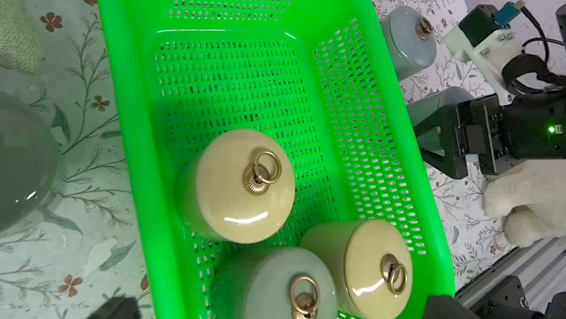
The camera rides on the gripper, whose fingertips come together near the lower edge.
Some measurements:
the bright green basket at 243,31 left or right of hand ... left
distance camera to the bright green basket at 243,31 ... 36.8 centimetres
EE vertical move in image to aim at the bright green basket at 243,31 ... up
